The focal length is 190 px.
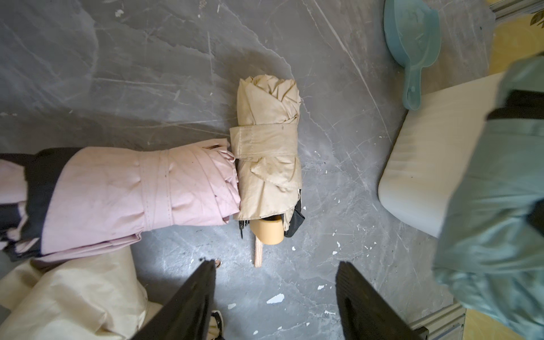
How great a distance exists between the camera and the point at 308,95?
0.257 meters

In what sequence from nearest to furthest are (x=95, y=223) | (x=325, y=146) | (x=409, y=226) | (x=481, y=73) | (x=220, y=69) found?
(x=95, y=223) < (x=220, y=69) < (x=325, y=146) < (x=409, y=226) < (x=481, y=73)

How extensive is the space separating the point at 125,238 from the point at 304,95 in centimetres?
23.6

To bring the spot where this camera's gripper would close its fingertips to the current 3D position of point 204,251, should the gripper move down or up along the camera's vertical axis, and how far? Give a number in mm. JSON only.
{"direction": "down", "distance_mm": 42}

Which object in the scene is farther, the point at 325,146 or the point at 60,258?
the point at 325,146

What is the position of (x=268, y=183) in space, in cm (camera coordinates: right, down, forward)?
(-0.4, 1.6, 18.3)

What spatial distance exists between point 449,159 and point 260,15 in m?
0.291

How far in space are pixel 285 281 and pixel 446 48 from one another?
0.523 metres

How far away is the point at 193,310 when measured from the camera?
7.4 centimetres

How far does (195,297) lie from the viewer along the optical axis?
0.250 feet

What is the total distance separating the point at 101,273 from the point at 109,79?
0.149 meters

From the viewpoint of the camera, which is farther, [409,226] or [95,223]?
[409,226]

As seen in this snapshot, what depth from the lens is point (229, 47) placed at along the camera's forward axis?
208 mm

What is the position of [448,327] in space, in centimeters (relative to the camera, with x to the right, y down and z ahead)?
(45.4, 39.4, 49.1)

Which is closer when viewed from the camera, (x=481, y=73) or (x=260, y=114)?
(x=260, y=114)

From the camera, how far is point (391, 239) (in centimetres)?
36.2

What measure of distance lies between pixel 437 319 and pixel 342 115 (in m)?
0.553

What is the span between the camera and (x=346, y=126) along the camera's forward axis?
0.290 meters

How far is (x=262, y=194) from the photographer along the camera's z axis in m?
0.184

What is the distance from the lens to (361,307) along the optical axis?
0.069 metres

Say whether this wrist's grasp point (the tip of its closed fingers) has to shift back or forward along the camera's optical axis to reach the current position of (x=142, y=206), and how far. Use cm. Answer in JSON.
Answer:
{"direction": "forward", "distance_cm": 4.5}

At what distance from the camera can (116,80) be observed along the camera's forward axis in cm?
17.0

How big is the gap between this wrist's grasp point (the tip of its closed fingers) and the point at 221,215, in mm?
94

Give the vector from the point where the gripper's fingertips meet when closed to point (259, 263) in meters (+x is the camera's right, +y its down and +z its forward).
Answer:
(-0.016, 0.065, 0.142)

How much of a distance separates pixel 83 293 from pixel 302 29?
32.0cm

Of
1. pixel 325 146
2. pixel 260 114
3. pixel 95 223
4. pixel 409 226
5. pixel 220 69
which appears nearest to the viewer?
pixel 95 223

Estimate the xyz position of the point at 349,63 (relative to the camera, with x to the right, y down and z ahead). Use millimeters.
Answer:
(114, -142, 282)
